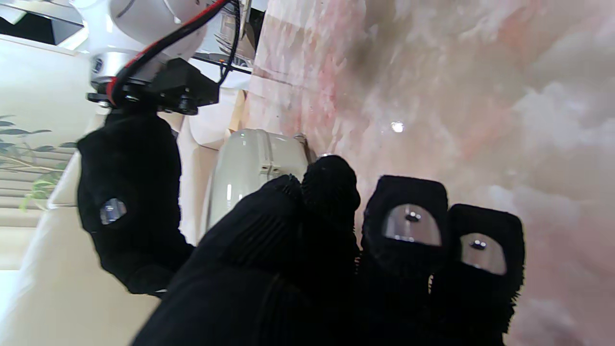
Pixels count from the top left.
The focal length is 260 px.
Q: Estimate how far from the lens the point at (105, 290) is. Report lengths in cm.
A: about 47.1 centimeters
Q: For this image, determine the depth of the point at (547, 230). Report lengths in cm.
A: about 10.4 centimeters
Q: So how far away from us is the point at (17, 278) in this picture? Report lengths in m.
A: about 0.435 meters
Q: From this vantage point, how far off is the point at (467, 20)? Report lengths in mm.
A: about 149 millimeters
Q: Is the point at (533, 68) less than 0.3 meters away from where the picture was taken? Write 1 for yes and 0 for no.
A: 1
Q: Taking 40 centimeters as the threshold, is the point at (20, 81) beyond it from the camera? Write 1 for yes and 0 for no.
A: 1
